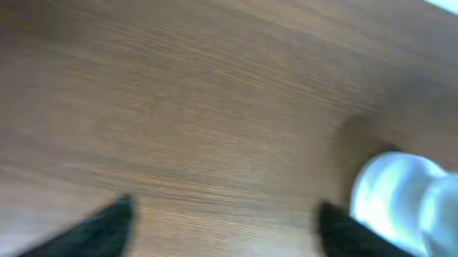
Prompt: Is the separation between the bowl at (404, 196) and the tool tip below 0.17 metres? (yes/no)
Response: no

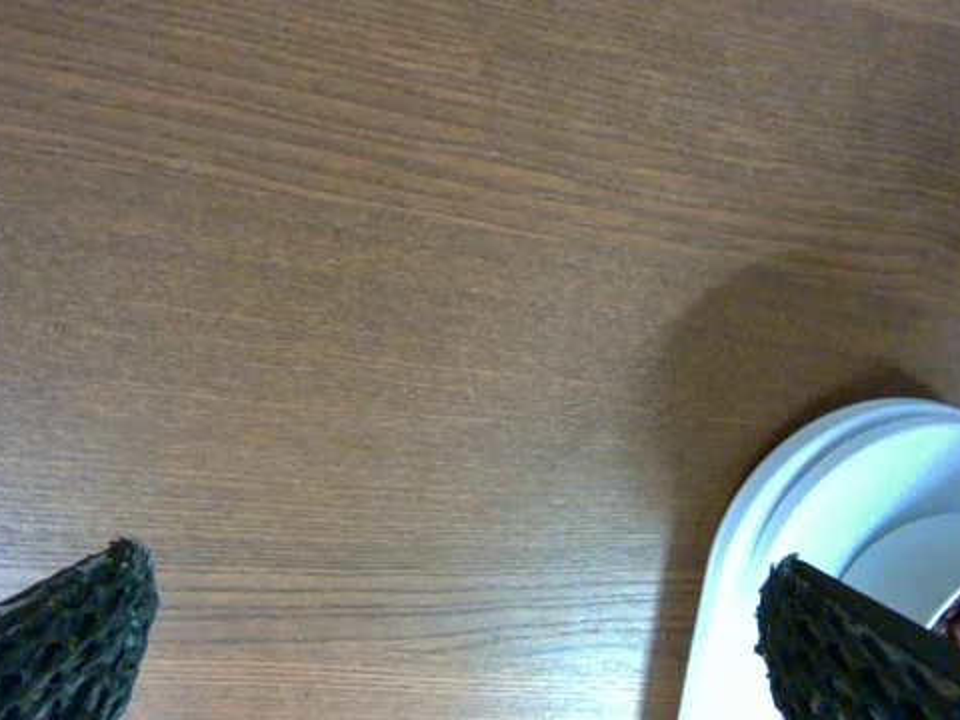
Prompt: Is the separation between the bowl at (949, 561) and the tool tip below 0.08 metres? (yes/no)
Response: no

